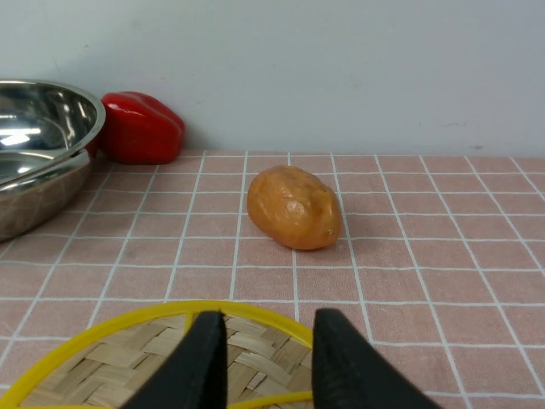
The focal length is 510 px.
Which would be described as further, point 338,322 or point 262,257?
point 262,257

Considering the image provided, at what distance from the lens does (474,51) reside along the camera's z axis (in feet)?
1.71

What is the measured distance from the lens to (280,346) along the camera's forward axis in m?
0.32

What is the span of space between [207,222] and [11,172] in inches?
8.84

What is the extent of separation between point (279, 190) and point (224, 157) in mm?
170

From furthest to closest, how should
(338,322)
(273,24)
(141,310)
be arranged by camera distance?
(273,24) → (141,310) → (338,322)

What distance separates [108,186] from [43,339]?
0.21m

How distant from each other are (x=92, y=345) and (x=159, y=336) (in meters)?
0.04

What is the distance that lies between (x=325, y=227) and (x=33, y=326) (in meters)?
0.22

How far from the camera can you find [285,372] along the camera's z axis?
0.989 feet

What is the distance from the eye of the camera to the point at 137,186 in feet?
1.67

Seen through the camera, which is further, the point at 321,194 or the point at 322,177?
the point at 322,177

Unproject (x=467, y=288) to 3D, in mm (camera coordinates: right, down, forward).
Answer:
(141, 61, 379)

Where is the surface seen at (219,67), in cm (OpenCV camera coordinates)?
(-5.5, -14.4, 54.2)

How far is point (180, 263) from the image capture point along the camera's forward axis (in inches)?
15.88

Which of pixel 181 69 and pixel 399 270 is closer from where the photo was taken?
pixel 399 270

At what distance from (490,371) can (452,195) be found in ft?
0.69

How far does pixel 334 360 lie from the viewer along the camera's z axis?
9.5cm

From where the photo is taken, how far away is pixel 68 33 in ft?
1.73

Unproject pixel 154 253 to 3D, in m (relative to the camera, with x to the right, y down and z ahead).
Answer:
(-0.096, 0.039, 0.414)

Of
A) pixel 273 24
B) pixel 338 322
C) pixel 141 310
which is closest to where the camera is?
pixel 338 322

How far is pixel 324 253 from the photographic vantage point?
41.5 cm

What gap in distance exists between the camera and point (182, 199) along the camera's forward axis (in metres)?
0.49
